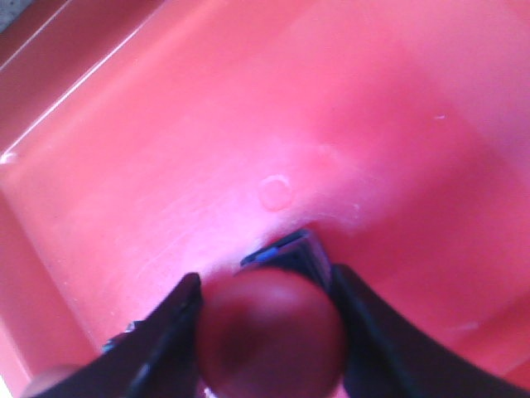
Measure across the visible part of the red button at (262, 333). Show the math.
Real size ≈ 2.9 cm
Endpoints: (196, 333), (344, 333)
Size in the image = 344 - 196 = 148 px
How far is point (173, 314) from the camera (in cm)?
8.7
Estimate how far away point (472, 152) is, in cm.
16.3
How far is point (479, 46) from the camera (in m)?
0.165
